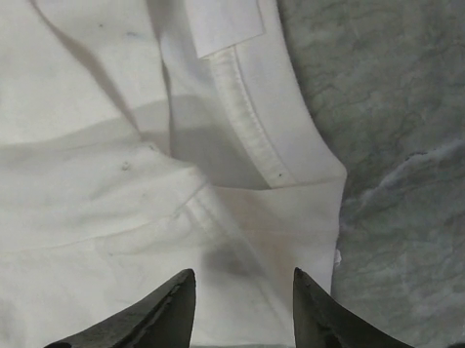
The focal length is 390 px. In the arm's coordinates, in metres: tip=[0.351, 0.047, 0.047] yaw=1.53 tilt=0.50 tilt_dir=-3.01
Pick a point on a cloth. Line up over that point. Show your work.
Cloth: at (109, 160)
Spot straight below the gripper: (249, 254)
Gap right in the image ≈ -0.049 m
Gap up in the image ≈ 0.045 m
Image right, in the arm's axes = (cos(yaw), sin(yaw)) = (cos(1.53), sin(1.53)) = (0.041, 0.999)
Image up, in the arm's axes = (-sin(yaw), cos(yaw)) = (-0.999, 0.041)
Move = gap right × image right + gap up × image up = -0.049 × (0.041, 0.999) + 0.045 × (-0.999, 0.041) = (-0.047, -0.047) m
Goal = tip + move = (0.351, 0.047) + (-0.047, -0.047) = (0.304, 0.000) m
Length of the move = √((-0.047)² + (-0.047)²) = 0.066 m
Lined up before moving (within 0.02 m)? 0.066 ≥ 0.02, so no
